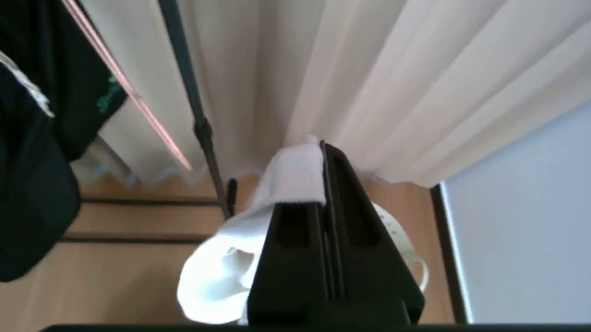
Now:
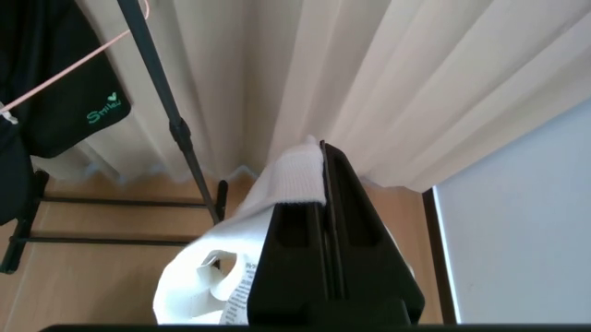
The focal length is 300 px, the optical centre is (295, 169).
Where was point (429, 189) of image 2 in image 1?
[437, 185]
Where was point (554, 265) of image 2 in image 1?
[566, 258]
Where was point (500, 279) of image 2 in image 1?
[511, 273]
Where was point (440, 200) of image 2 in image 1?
[448, 196]
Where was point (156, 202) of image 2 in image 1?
[167, 201]
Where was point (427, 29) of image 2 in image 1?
[443, 28]
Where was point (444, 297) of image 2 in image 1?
[454, 292]
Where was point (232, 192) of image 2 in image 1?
[241, 191]
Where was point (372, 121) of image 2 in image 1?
[384, 118]
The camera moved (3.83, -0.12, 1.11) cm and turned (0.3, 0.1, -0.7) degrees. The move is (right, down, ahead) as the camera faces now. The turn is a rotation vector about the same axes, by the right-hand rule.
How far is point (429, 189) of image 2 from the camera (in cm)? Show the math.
In image 1: (437, 185)
Lens distortion: small
Without the rotation = (437, 185) rotated by (-0.3, -0.1, 0.7) degrees = (436, 188)
Shift in x = 436 - 429 = 7 px, too small to triangulate
Estimated depth ≈ 142.6 cm
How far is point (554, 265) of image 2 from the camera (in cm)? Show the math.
In image 1: (566, 258)
Lens distortion: small
Without the rotation = (566, 258) rotated by (-0.3, -0.1, 0.7) degrees = (564, 263)
Shift in x = 564 - 554 = 10 px
Pixels from centre = 564 - 295 = 269 px
Depth = (focal length · move right - pixels from centre · move ahead) / shift = (300 · 3.83 - 269 · 1.11) / 10 = (1149 - 298.59) / 10 = 850.41 / 10 = 85.0 cm
